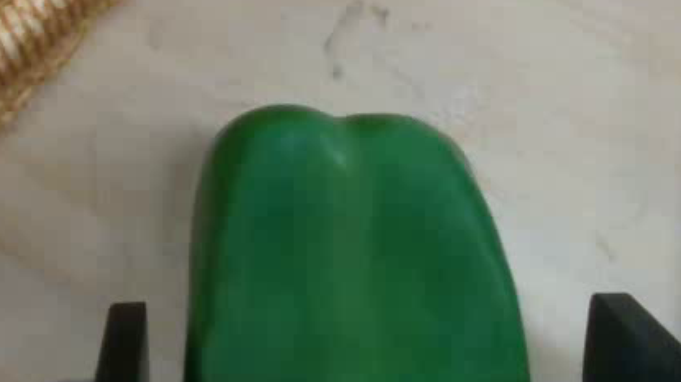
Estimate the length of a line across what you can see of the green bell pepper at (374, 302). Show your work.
Physical size ≈ 5.8 cm
Endpoints: (191, 288), (520, 314)
Size in pixels = √((520 − 191)² + (314 − 288)²) = 330 px
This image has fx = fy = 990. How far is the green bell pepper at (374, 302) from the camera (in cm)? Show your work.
Distance = focal length × physical size / size in pixels = 990 × 5.8 / 330 = 17.4 cm
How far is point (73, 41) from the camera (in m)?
0.24
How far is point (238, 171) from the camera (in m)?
0.18
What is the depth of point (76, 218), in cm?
23.7
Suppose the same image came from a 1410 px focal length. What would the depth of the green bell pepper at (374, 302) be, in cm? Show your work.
Distance = focal length × physical size / size in pixels = 1410 × 5.8 / 330 = 24.8 cm
